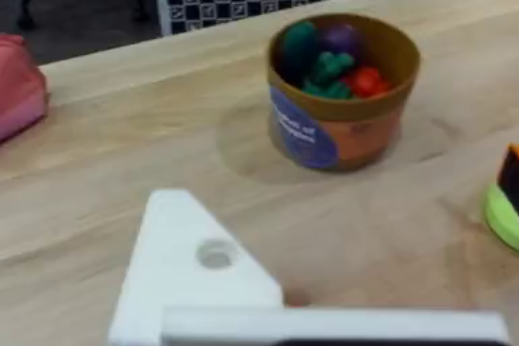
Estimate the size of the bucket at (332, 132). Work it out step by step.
Actual size ≈ 15.7 cm
Edge pixels: (343, 14), (343, 170)
Apparent size = 170 − 14 = 156 px
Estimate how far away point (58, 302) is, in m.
0.384
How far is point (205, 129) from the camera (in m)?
0.522
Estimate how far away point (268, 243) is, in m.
0.419
